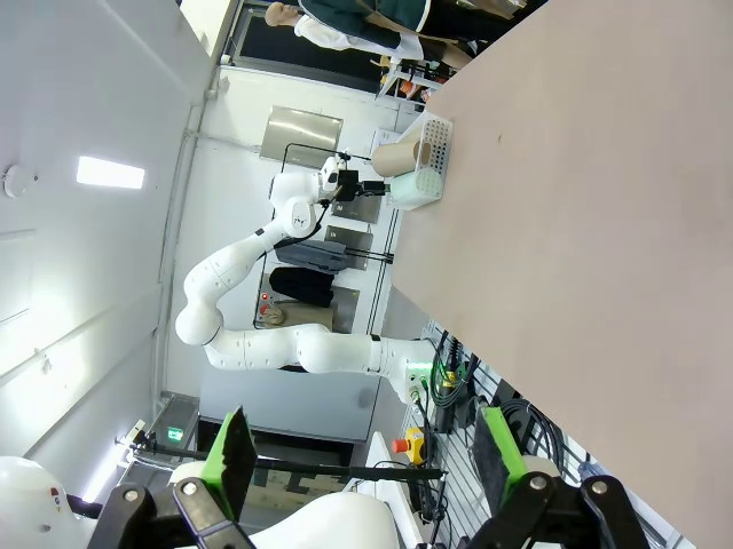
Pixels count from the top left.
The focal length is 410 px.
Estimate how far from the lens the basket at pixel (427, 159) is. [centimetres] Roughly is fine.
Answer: 90 centimetres or so.
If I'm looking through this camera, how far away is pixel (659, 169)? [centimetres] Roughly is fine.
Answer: Somewhere near 31 centimetres.
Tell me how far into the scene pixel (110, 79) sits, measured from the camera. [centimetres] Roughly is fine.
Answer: 212 centimetres or so.
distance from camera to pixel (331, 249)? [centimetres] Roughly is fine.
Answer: I'd say 426 centimetres.
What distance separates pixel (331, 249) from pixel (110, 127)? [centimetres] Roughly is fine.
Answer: roughly 249 centimetres
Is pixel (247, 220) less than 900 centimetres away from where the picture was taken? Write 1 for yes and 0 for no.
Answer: 1
